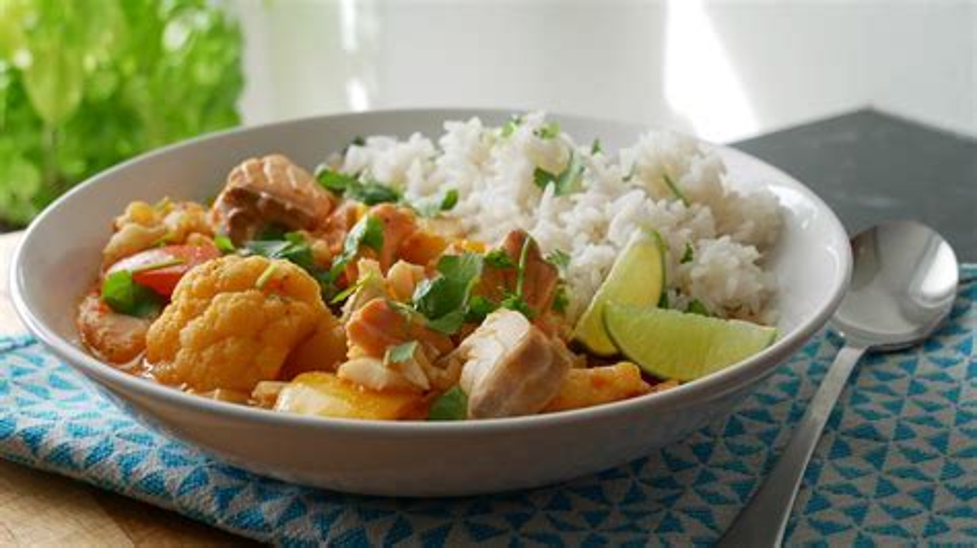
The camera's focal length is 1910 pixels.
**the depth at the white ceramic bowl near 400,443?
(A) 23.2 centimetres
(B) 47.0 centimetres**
(B) 47.0 centimetres

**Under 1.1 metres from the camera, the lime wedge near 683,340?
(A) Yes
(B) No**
(A) Yes

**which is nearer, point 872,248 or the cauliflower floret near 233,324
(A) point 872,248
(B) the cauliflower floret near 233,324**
(B) the cauliflower floret near 233,324

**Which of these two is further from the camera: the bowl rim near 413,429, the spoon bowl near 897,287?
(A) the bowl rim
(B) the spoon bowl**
(B) the spoon bowl

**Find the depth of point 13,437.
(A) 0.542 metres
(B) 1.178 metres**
(A) 0.542 metres

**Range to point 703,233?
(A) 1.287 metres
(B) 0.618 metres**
(B) 0.618 metres

